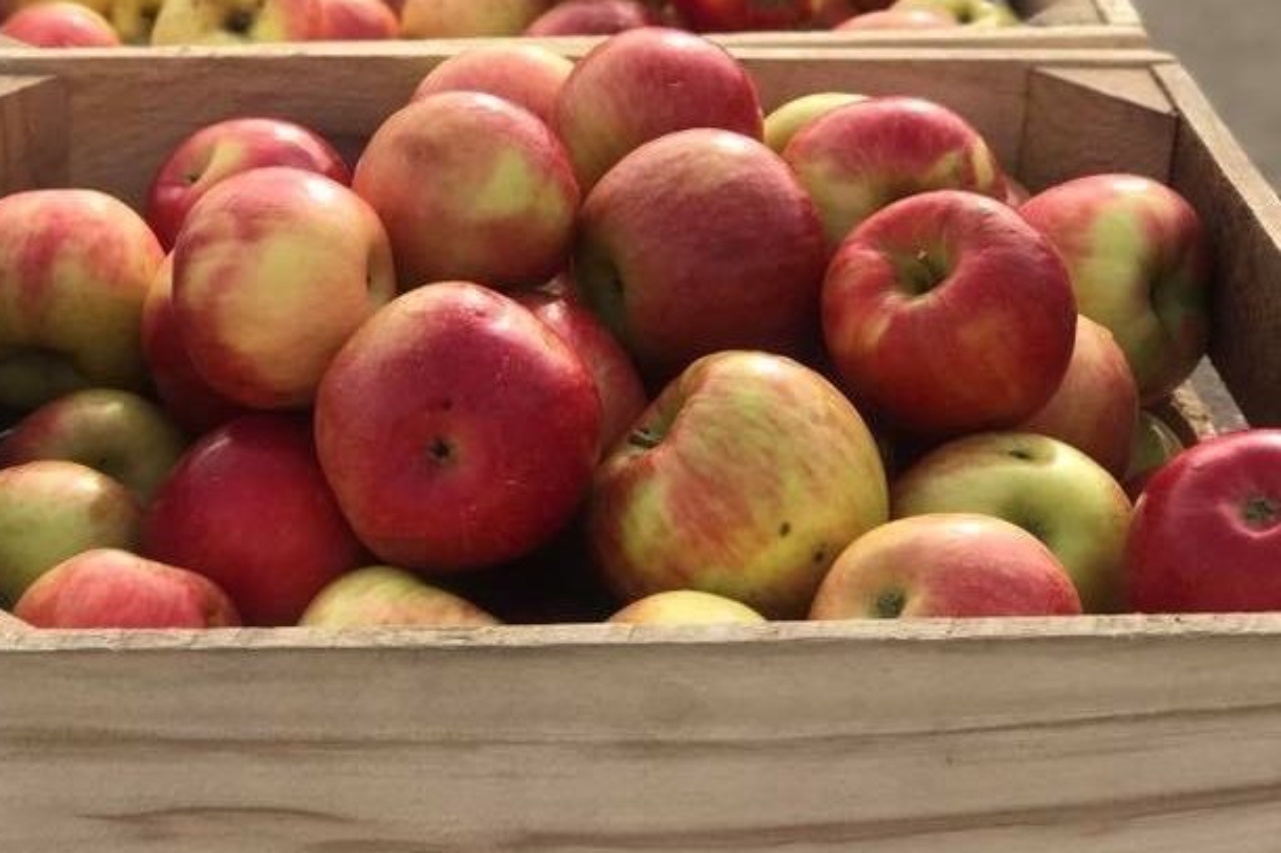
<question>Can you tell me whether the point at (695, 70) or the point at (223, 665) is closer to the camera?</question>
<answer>point at (223, 665)</answer>
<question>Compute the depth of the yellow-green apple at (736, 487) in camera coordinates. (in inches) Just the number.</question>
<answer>37.4</answer>
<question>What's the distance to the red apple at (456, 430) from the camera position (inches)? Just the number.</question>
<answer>37.1</answer>
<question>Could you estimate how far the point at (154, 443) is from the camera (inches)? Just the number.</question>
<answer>40.7</answer>
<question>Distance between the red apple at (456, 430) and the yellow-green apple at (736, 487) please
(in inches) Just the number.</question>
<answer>3.0</answer>
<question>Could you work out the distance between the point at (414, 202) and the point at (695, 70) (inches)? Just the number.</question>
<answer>3.9</answer>
